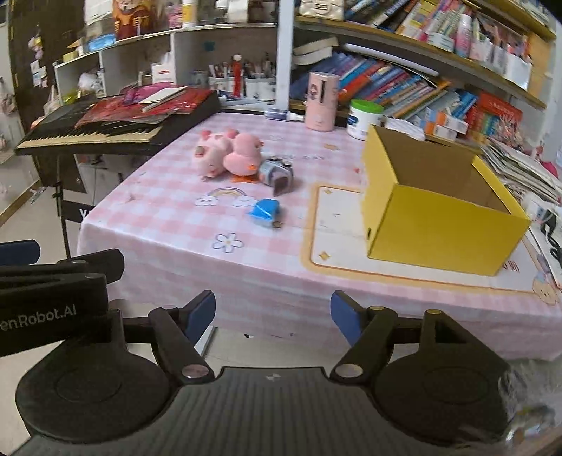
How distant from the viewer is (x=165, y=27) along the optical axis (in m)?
0.727

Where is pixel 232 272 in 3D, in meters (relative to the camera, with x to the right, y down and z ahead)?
(-0.051, 0.051, 0.337)

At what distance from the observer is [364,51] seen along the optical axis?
61.4 centimetres

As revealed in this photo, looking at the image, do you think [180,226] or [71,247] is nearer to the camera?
[180,226]

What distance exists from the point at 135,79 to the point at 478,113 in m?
1.496

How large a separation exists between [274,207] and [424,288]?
242 mm

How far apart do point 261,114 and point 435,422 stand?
0.928 metres

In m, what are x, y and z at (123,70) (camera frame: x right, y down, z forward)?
(-0.704, -0.775, 0.925)

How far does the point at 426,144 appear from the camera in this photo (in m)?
0.412

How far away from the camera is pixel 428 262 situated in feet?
1.060

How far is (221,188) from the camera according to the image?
45.1cm

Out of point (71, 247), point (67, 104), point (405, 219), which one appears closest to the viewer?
point (405, 219)

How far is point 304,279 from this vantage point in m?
0.315

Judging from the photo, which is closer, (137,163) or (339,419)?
(339,419)

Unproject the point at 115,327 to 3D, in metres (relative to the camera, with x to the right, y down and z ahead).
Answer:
(-0.051, 0.031, 0.071)

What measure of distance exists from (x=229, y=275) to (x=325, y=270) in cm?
12.6

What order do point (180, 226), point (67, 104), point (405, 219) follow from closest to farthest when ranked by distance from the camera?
point (405, 219), point (180, 226), point (67, 104)

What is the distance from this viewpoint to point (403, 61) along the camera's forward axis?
0.608m

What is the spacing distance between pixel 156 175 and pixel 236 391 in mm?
511

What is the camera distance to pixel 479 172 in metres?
0.380

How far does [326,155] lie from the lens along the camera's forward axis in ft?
1.884

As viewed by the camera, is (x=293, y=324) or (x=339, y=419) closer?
(x=339, y=419)

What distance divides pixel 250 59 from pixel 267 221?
0.879 metres
